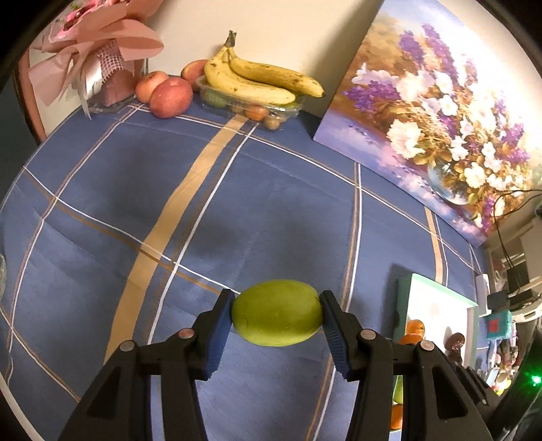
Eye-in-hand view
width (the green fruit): 0.046 meters
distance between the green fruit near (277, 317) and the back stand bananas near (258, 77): 0.357 meters
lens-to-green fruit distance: 0.093 meters
